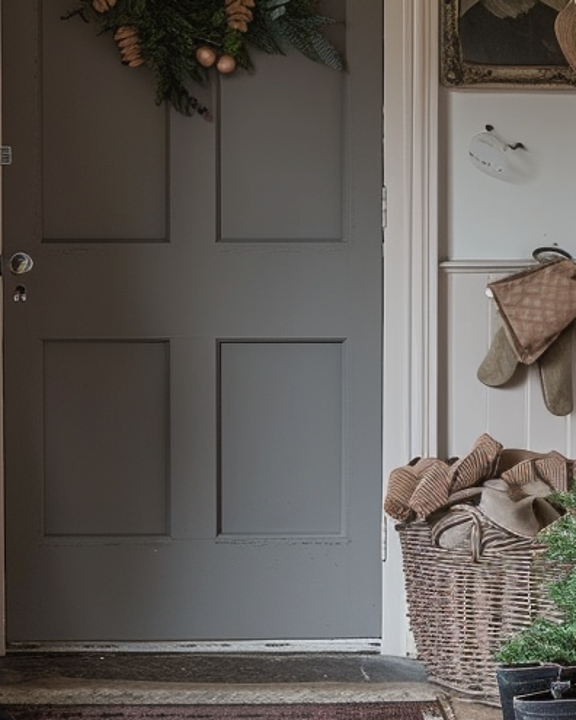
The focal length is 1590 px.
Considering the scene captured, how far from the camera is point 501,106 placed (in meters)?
3.73

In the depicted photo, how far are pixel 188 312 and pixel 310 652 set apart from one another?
2.84 feet

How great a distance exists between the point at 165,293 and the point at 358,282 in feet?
1.51

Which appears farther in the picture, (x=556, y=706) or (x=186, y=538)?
(x=186, y=538)

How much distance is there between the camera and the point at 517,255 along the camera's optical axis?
12.4ft

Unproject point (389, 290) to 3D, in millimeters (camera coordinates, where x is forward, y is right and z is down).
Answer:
(3764, 239, -167)

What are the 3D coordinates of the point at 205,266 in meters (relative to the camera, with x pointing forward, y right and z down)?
(3.76, -0.20, -0.22)

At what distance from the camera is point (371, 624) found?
389cm

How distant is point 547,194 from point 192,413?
3.26ft

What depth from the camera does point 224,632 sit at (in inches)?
153

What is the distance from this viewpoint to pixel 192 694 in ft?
11.6

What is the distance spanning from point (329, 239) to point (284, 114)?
0.32 m

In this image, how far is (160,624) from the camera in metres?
3.87

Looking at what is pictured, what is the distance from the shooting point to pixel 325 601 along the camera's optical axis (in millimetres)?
3879

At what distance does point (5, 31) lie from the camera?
3.68 metres

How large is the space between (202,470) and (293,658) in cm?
49

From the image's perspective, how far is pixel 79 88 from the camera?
12.1 ft

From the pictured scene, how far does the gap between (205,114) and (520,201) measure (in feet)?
2.54

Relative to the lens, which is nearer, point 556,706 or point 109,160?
point 556,706

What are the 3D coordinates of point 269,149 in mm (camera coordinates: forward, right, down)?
(3739, -43, -501)
